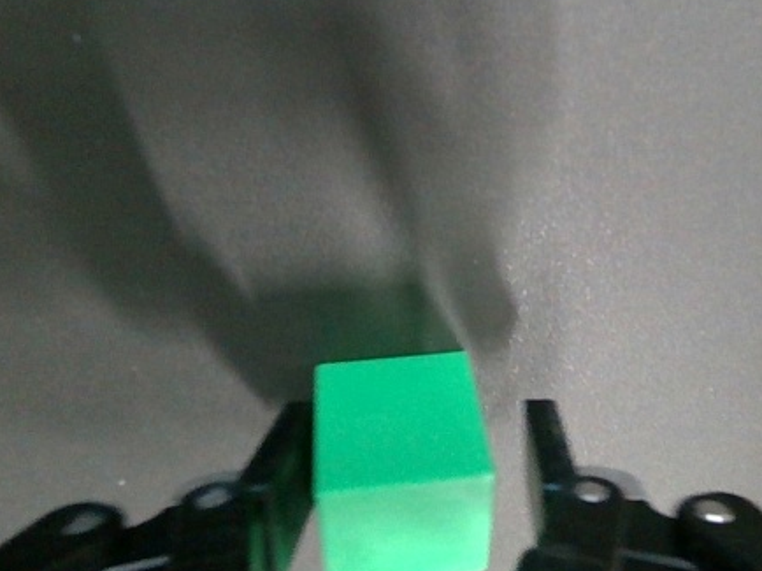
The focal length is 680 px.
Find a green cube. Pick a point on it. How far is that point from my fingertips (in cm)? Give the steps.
Where the fingertips would meet: at (422, 467), depth ≈ 16.4 cm
Green cube: at (399, 455), depth ≈ 13.4 cm
Ahead = object depth − fingertip depth = 13.4 − 16.4 = -3.0 cm
Right of the fingertips ≈ -0.3 cm
Down from the fingertips ≈ -1.4 cm
Distance = √(ahead² + right² + down²) = √((-3.0)² + (-0.3)² + (-1.4)²) = 3.3 cm
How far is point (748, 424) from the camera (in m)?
0.190
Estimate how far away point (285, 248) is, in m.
0.133
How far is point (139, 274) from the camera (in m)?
0.131
